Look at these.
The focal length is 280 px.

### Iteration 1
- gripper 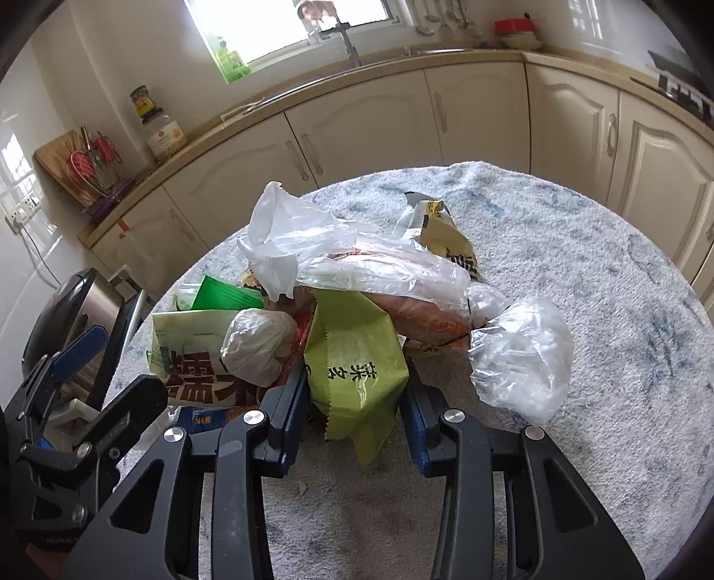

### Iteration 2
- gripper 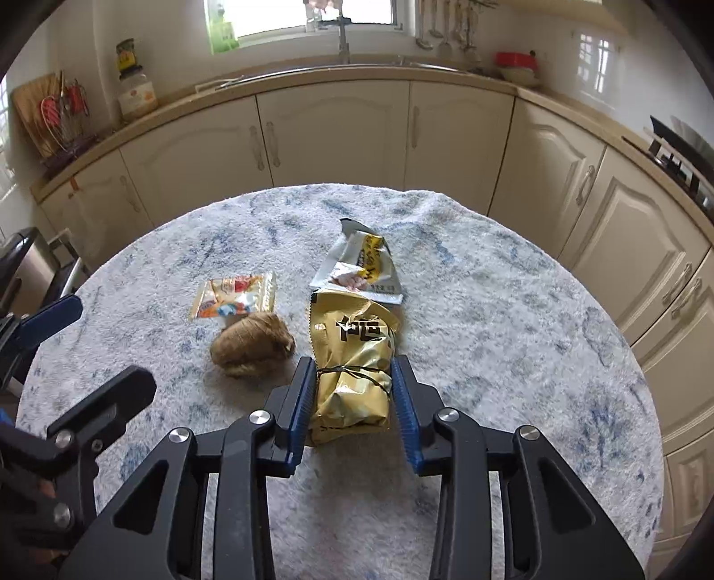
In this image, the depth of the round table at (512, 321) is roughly 14.8 cm.
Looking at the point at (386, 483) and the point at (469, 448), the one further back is the point at (386, 483).
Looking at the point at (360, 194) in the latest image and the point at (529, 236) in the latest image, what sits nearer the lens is the point at (360, 194) in the latest image.
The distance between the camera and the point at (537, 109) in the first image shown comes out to 65.4 cm.
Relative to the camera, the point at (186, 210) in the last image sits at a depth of 72.3 cm.
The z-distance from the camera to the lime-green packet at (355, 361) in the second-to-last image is 9.1 cm.
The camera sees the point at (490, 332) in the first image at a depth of 8.9 cm.
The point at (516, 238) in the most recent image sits 19.8 cm from the camera.
